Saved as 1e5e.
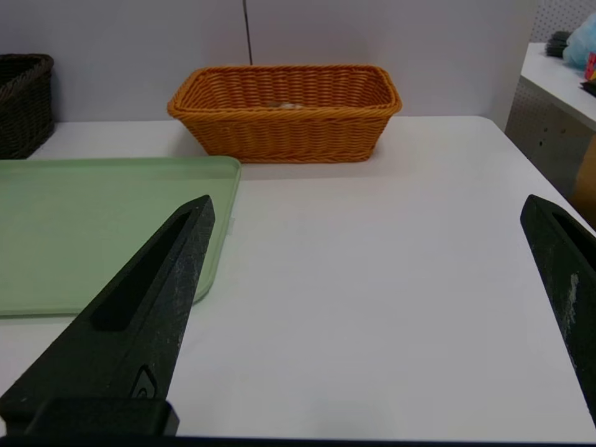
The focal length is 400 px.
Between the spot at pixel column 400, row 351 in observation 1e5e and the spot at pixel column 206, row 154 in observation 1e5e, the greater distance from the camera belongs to the spot at pixel column 206, row 154 in observation 1e5e.
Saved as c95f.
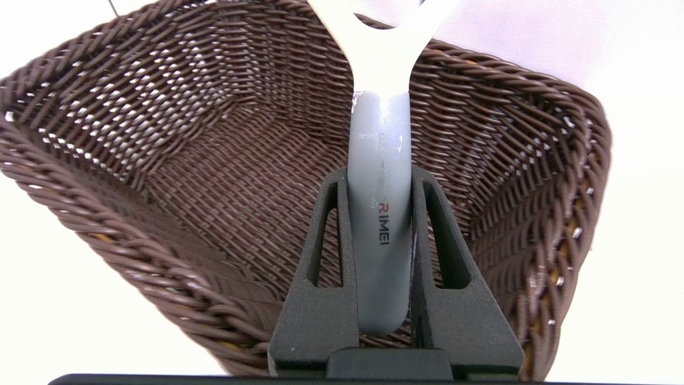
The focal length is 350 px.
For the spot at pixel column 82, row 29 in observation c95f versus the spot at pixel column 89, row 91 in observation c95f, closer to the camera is the spot at pixel column 89, row 91 in observation c95f.
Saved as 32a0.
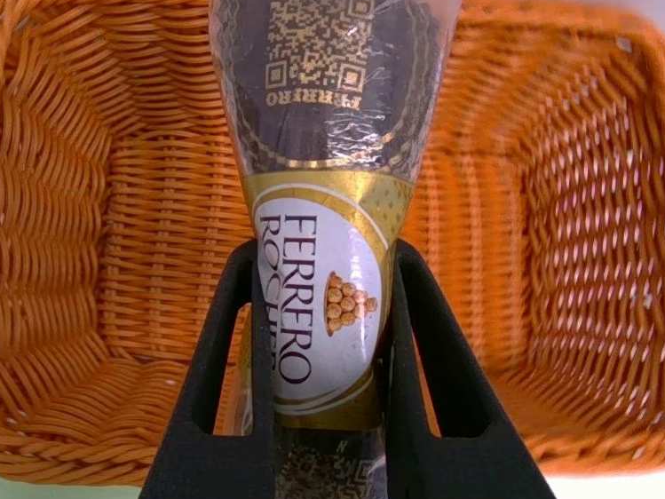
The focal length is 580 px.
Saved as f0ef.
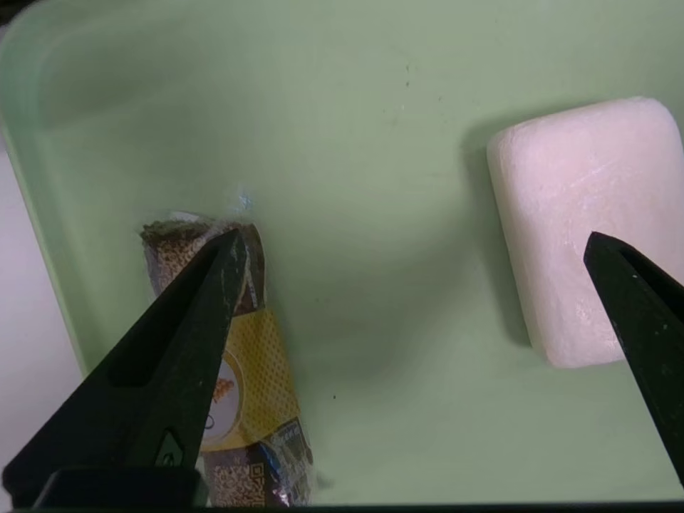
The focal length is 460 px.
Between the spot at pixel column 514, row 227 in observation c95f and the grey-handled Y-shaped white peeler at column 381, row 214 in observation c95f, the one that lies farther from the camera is the spot at pixel column 514, row 227 in observation c95f.
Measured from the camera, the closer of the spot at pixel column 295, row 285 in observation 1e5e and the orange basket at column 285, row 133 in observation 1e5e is the spot at pixel column 295, row 285 in observation 1e5e.
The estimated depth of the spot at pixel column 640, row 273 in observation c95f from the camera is 9.4 in.
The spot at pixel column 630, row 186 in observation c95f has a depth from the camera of 11.1 in.
